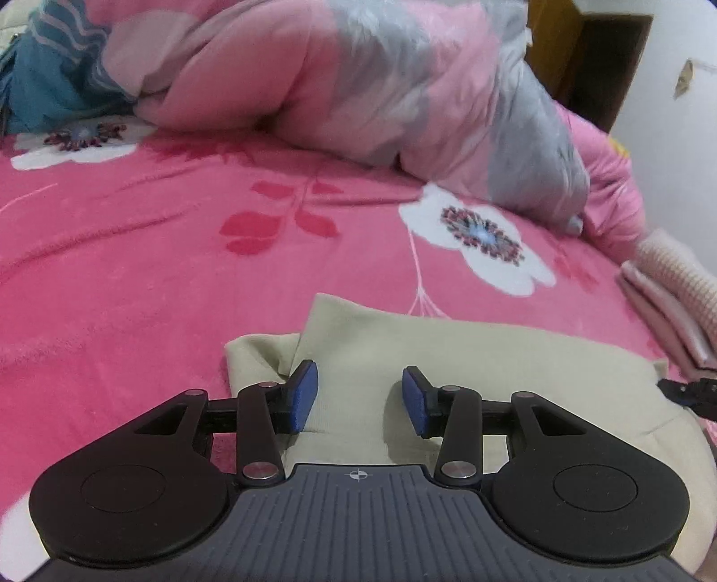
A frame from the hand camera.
Identify the one closer to the camera: the spot at pixel (198, 249) or the pink flowered bed sheet at (135, 269).
The pink flowered bed sheet at (135, 269)
Depth of the beige garment at (471, 354) from the viewer? (Unit: inches) Roughly is fine. Write numbers in words.
Six inches
which is deeper the spot at pixel (354, 220) or the spot at pixel (373, 448)
The spot at pixel (354, 220)
